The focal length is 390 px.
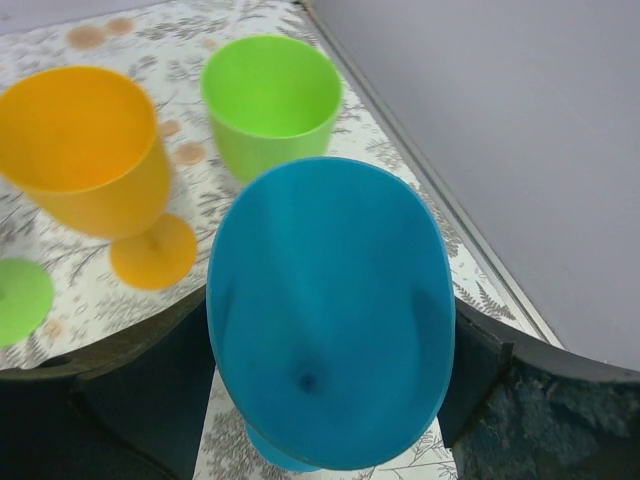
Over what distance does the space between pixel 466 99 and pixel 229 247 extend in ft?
1.179

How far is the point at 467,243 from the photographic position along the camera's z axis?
1.345 ft

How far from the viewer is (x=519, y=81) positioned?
1.101ft

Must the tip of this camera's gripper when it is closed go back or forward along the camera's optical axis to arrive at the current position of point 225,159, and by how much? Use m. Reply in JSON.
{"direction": "forward", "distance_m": 0.106}

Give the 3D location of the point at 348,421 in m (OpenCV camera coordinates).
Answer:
(0.008, 0.054, 0.120)

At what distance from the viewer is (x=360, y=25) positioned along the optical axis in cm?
49.0

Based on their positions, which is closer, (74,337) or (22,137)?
(22,137)

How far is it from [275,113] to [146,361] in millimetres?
231

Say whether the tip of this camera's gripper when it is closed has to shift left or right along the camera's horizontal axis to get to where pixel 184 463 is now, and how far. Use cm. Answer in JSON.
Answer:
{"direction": "left", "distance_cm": 3.7}

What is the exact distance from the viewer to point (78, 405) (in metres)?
0.061

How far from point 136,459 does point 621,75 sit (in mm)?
350

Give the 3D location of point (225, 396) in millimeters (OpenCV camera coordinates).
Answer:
(-77, 120, 308)

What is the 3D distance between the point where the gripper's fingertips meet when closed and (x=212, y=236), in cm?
23.7

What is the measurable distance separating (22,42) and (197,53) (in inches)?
7.30

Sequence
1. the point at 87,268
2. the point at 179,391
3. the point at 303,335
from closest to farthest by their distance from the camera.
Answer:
the point at 179,391 < the point at 303,335 < the point at 87,268

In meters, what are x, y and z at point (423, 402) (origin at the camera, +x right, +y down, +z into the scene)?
(0.027, 0.043, 0.106)

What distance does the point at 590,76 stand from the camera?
0.286 m

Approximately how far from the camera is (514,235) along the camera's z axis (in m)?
0.409

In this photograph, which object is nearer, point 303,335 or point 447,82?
point 303,335

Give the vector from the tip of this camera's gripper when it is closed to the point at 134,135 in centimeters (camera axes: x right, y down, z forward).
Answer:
(-11.5, -8.5, 8.9)

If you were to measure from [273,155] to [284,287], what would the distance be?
110mm

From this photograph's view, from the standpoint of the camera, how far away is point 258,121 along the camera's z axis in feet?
0.940

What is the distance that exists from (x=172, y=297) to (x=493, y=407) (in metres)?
0.300

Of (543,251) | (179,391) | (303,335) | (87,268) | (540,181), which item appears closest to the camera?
(179,391)

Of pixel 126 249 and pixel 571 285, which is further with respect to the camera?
pixel 571 285

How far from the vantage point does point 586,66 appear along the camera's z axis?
0.938ft

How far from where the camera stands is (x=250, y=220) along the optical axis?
4.74 inches
